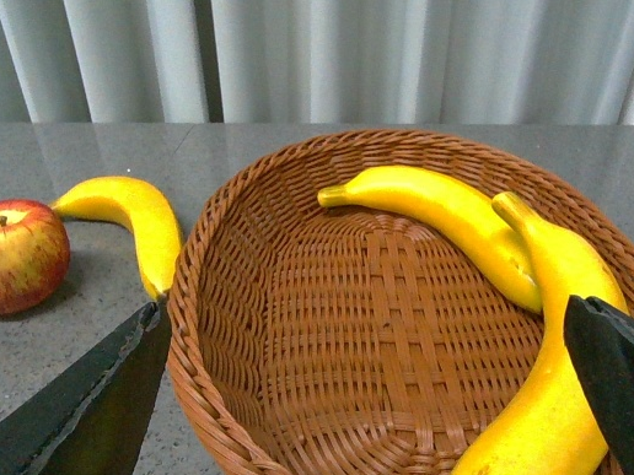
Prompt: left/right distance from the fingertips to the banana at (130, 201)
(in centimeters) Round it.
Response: left 15

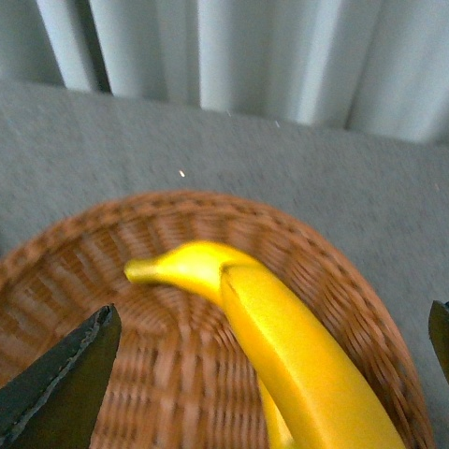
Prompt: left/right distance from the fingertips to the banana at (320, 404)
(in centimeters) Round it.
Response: right 3

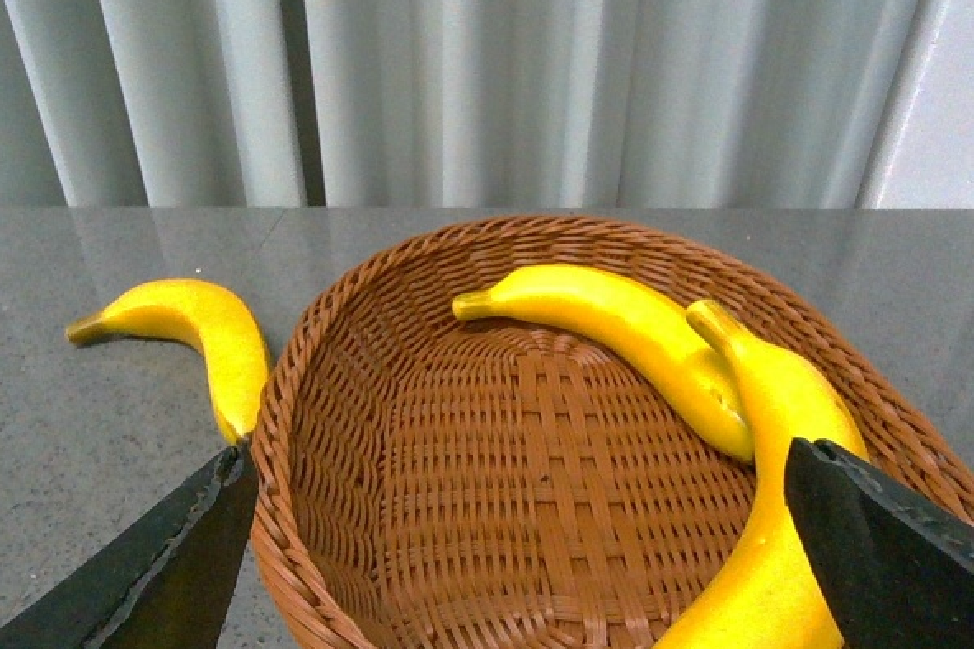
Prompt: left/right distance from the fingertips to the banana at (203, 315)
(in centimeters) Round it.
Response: left 15

